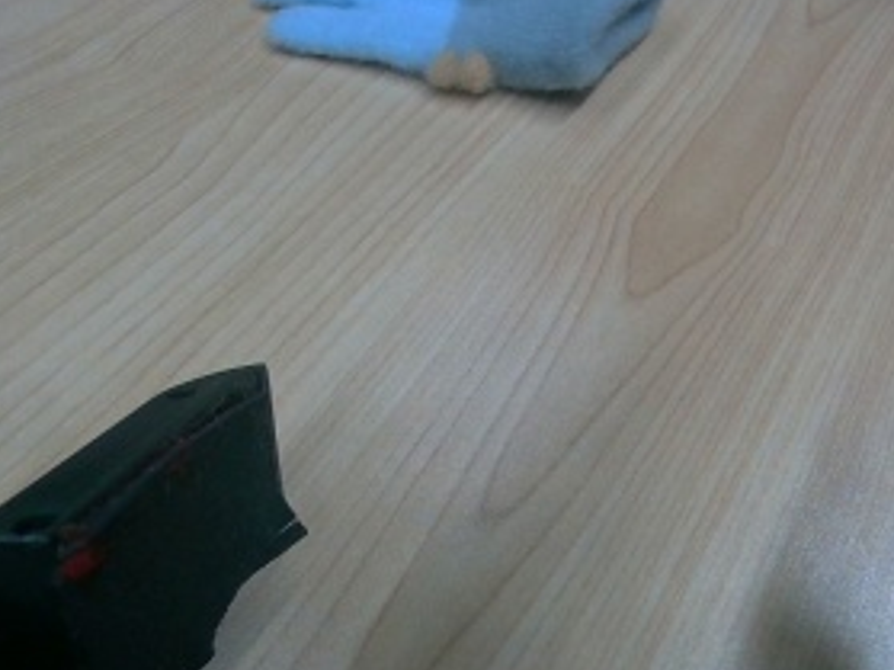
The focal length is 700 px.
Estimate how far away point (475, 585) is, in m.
0.116
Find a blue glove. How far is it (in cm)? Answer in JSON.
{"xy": [533, 40], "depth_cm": 18.4}
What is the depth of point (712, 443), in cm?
13.1
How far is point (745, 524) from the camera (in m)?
0.122
